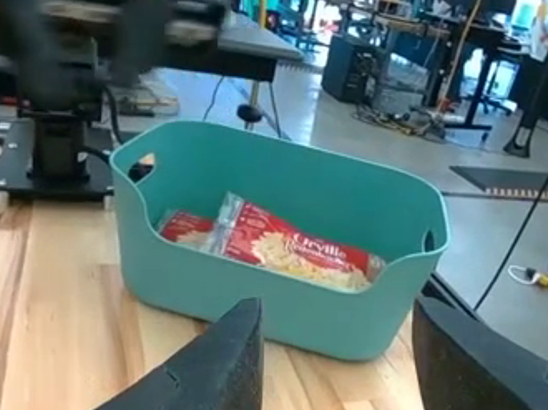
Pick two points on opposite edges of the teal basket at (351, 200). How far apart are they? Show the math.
True span ≈ 24.2 cm
Opposite edges: (114, 195), (427, 280)
Span in the image = √((427 - 114)² + (280 - 195)²) = 324 px
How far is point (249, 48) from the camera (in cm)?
89.4
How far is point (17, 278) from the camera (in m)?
0.451
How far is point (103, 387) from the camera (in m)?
0.366
